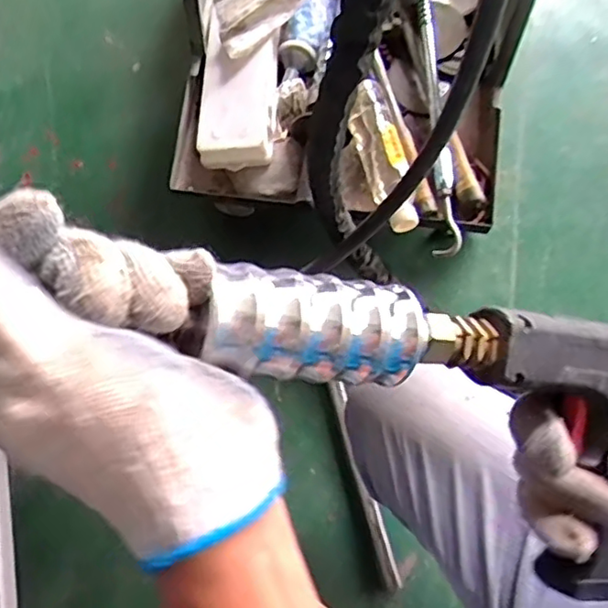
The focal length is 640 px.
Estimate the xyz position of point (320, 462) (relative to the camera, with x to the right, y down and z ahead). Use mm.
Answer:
(22, 205, 818)

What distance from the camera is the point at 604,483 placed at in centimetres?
32.5

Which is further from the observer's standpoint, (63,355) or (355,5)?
(355,5)

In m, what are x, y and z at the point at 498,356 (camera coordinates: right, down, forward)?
(0.094, 0.025, 0.307)

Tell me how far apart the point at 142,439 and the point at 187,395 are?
2.2cm

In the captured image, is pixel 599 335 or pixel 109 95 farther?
pixel 109 95

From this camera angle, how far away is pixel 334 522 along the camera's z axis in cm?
81.3

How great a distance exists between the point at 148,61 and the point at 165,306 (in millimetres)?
850

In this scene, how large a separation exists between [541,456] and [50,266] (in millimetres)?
240

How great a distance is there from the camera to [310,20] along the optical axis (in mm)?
825

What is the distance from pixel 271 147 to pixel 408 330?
0.564 meters

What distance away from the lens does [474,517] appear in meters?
0.548

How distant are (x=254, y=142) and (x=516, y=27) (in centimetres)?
33.8

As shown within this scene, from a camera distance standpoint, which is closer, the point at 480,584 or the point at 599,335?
the point at 599,335

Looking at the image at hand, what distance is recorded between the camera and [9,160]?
3.137 feet

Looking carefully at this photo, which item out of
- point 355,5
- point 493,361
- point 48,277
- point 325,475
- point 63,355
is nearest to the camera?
point 63,355

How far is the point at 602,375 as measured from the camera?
33.0 cm

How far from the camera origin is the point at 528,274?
0.921 m

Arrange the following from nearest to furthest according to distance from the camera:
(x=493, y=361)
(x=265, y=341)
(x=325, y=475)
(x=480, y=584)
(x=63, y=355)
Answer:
1. (x=63, y=355)
2. (x=265, y=341)
3. (x=493, y=361)
4. (x=480, y=584)
5. (x=325, y=475)

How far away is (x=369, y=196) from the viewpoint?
816mm

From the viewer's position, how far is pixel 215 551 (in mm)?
208

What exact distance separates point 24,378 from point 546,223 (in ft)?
2.806

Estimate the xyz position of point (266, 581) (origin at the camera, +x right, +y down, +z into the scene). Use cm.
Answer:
(-1.4, 10.0, 22.9)
